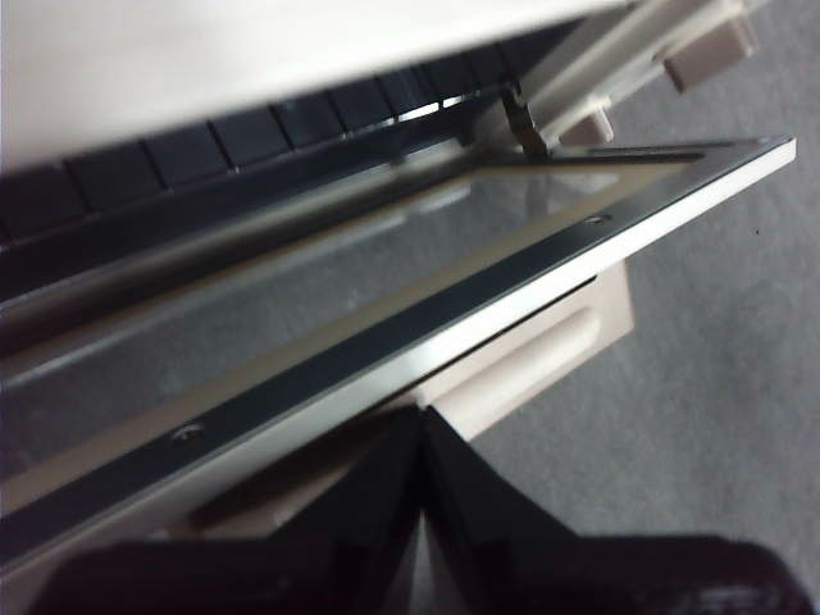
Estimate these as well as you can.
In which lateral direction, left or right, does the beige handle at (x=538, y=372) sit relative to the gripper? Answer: right
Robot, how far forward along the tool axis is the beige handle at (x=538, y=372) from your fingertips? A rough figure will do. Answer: 3 cm
